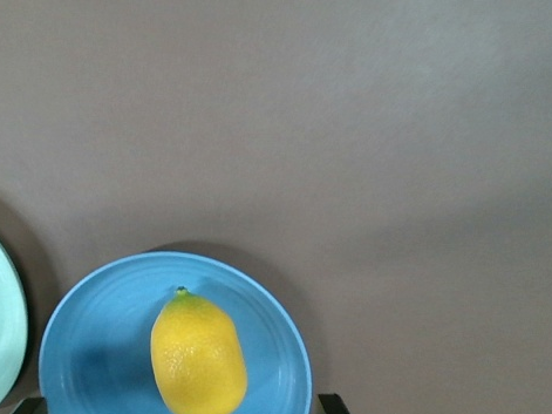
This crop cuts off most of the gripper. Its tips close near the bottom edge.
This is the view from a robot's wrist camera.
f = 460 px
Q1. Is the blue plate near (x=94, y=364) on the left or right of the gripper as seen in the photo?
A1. Hmm, left.

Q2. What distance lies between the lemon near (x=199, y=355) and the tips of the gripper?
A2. Estimated at 11.0 cm.

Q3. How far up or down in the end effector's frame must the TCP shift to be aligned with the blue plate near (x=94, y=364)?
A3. Go 5.4 cm down.

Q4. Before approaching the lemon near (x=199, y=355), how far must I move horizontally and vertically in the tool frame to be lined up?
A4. You'd move 0.3 cm right and 2.5 cm down.

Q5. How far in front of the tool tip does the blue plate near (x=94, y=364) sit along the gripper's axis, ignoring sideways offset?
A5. About 16.6 cm, forward only.

